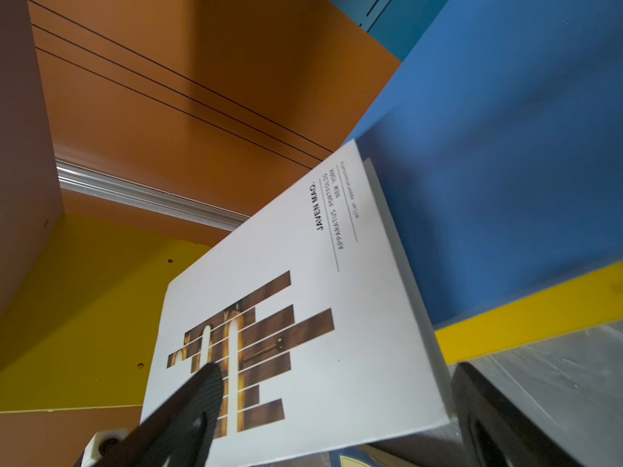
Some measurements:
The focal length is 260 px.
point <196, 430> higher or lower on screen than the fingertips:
lower
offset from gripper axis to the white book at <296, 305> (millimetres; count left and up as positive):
[23, -26]
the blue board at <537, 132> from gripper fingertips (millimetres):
135
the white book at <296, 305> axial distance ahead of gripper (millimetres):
63
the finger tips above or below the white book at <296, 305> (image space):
below
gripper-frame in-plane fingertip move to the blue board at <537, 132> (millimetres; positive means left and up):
[-96, 69]
